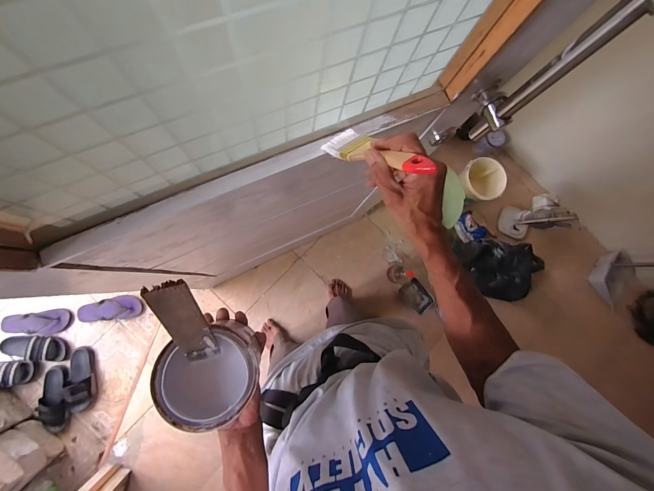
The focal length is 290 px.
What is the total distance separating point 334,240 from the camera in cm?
142.0

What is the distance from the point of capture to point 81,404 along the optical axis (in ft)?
4.171

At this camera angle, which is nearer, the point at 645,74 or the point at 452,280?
the point at 452,280

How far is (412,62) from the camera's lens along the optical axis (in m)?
0.325

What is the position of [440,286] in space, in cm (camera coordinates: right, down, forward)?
(14.2, 5.2, 35.9)

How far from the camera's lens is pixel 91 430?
1.278 m

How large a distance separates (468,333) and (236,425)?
333 millimetres

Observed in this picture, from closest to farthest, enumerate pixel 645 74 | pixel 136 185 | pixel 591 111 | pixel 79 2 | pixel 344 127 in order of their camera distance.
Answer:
pixel 79 2 → pixel 136 185 → pixel 344 127 → pixel 645 74 → pixel 591 111

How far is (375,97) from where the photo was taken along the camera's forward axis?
36.4cm

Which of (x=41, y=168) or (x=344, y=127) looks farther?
(x=344, y=127)

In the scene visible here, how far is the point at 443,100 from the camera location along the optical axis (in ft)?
1.415

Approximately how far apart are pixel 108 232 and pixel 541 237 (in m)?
1.878

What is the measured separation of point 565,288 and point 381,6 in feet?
6.076

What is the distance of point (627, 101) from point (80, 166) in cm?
186.6

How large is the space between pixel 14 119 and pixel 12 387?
1.713 metres

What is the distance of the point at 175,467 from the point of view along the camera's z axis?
4.154ft

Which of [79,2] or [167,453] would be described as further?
[167,453]

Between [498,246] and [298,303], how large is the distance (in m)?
0.981

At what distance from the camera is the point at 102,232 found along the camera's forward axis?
1.148 feet

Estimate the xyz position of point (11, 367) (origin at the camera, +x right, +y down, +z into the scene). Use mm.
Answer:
(-1365, 529, 1242)

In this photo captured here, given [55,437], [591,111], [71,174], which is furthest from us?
[591,111]

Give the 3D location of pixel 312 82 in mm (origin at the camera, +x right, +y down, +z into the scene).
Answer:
(-14, -158, 278)

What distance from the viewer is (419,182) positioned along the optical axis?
0.300 metres
